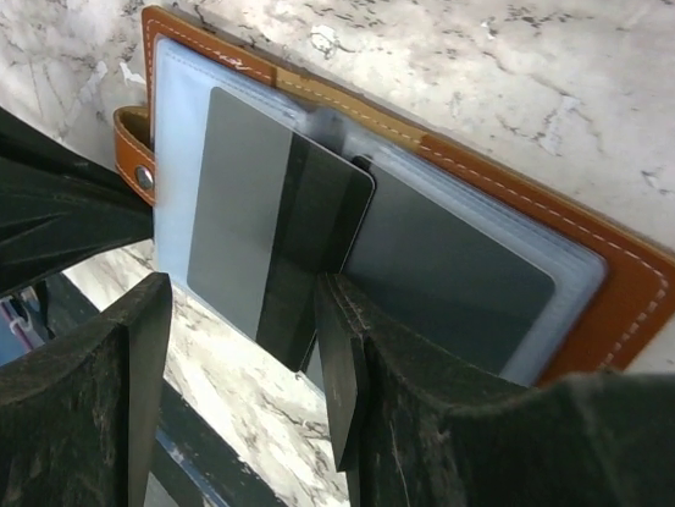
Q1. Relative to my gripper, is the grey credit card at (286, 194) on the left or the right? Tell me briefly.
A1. To grasp the grey credit card at (286, 194), the jaws have to slide right.

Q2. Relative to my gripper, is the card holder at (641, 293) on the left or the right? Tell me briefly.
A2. To grasp the card holder at (641, 293), the jaws have to slide right.

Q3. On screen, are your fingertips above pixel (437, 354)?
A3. Yes.

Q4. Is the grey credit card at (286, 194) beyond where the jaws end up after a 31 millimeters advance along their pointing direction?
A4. No.

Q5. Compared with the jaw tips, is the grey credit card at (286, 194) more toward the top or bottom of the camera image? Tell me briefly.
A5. The grey credit card at (286, 194) is nearer the top of the camera image than the jaw tips.

